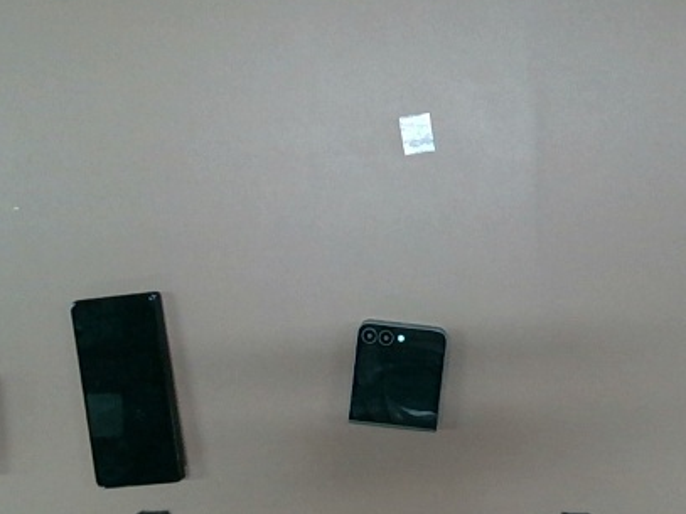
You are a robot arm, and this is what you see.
* **est. length of the black flip phone at pixel (120, 332) (centimetres):** 15.8
* **width across the black flip phone at pixel (120, 332) (centimetres):** 7.5
* **the black flip phone at pixel (120, 332) distance from lens (centimetres):** 53.0
